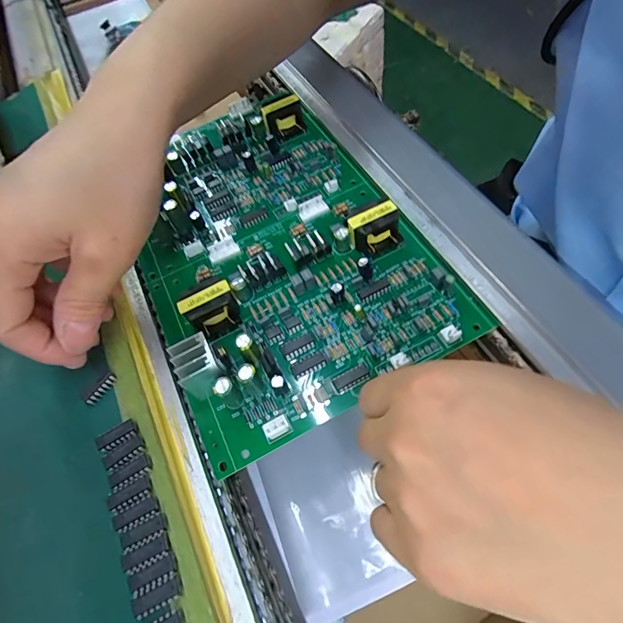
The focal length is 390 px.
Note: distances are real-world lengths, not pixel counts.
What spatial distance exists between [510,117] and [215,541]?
1.700m

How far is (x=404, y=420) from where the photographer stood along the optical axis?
135mm

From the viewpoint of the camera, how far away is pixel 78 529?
0.176 metres

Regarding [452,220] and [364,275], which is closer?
[364,275]

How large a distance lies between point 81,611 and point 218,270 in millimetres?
177

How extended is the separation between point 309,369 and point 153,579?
4.35 inches

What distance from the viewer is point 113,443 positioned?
0.598 feet

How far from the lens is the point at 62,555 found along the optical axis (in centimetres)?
17.5

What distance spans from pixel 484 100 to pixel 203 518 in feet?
5.740

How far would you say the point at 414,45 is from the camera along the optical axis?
168.6 centimetres

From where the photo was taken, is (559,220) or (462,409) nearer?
(462,409)

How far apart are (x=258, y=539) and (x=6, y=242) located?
177 millimetres

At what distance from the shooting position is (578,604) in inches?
3.75

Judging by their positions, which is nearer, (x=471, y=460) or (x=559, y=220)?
(x=471, y=460)

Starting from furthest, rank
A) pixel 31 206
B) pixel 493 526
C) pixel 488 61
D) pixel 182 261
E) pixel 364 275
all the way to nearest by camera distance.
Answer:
1. pixel 488 61
2. pixel 182 261
3. pixel 364 275
4. pixel 31 206
5. pixel 493 526

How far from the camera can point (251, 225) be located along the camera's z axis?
0.265 meters

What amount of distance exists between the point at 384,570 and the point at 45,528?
187mm

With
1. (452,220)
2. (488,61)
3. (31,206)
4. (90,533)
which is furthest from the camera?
(488,61)

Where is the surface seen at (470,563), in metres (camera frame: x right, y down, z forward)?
(0.045, 0.072, 0.112)

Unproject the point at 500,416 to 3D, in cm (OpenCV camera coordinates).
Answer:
(5.6, 3.1, 11.6)

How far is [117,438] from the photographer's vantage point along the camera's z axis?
0.183 metres

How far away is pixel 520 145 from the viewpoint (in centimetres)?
140.0

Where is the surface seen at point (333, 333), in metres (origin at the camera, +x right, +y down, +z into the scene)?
(0.012, 0.012, 0.218)
